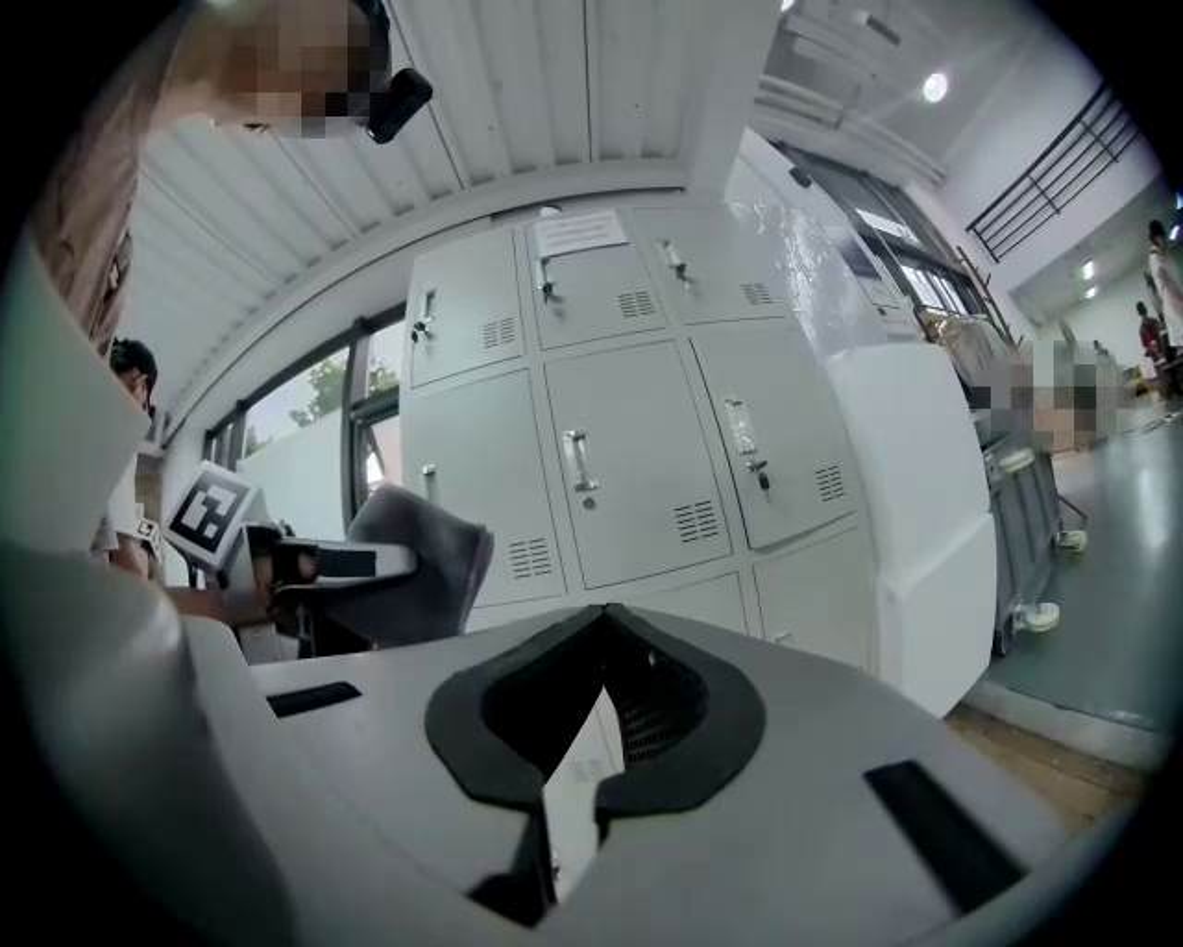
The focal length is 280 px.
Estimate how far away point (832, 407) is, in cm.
47.1
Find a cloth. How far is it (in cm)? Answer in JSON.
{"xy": [444, 572], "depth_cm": 19.1}
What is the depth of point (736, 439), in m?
0.461
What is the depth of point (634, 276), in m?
0.539
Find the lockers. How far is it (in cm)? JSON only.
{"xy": [627, 442], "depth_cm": 47.9}
